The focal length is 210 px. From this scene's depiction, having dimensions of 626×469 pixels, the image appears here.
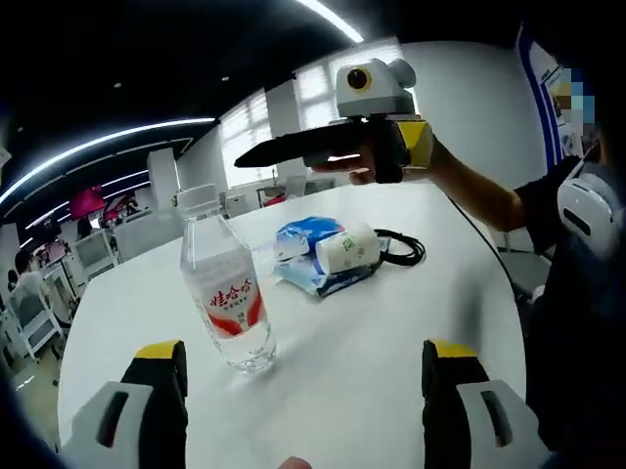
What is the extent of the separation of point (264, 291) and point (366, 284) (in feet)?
0.54

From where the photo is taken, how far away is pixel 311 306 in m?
0.28

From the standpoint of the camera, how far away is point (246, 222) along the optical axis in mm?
899

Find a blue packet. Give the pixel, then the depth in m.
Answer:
[298, 238], 0.394 m

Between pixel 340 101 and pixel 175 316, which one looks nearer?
pixel 340 101

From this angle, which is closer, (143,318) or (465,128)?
(143,318)

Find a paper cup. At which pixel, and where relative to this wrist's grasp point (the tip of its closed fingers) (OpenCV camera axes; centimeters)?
(347,250), offset (5.7, -4.6, 17.7)

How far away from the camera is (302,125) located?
272.4 centimetres

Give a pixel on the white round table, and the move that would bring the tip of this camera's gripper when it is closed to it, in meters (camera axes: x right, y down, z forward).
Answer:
(391,333), offset (0.093, 0.046, 0.081)

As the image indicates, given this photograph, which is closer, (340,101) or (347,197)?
(340,101)

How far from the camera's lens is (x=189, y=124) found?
3918mm

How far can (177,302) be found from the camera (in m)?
0.32

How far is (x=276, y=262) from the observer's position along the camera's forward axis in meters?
0.44

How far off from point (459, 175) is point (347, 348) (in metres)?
0.24

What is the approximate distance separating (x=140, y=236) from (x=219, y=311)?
1.12 metres

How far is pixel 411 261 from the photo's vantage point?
336 mm

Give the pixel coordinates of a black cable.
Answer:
(404, 245)

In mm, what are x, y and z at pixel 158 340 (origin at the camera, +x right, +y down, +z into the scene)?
(-224, 138, 223)

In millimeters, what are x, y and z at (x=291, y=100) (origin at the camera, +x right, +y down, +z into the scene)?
(-291, -2296, 2639)

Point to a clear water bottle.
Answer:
(225, 298)

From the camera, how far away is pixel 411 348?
179 millimetres

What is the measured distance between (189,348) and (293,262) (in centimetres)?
23.1
